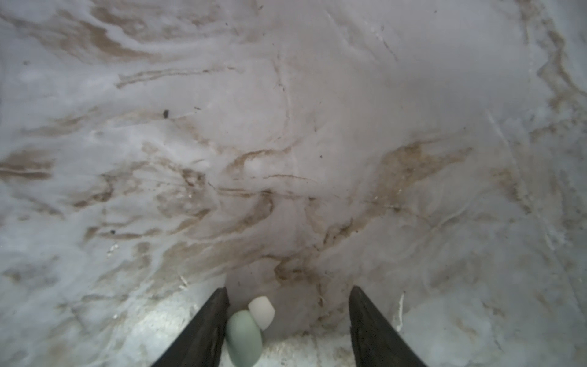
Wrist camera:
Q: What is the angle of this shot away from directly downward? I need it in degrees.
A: 9
